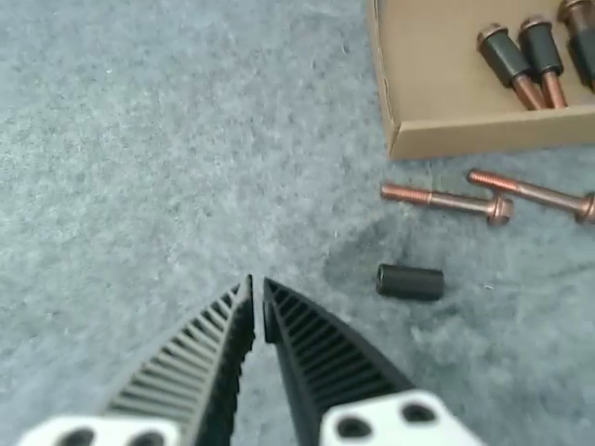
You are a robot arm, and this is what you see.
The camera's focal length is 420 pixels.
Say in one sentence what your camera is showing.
My gripper is above a mottled grey surface with copper-coloured bolts, a black cylindrical sleeve and a cardboard box holding more bolts with black sleeves on them.
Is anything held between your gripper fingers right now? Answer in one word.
No
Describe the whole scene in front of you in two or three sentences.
A shallow cardboard box at the upper right holds several copper-coloured bolts fitted with black sleeves. Below it, two bare bolts and a separate black sleeve lie on a mottled grey surface. My ribbed black gripper fingers reach in from the bottom, and the left side of the surface is clear.
how long the loose sleeve at (410, 282) in real life
Report lengths in centimeters. Format: JSON
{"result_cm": 3.3}
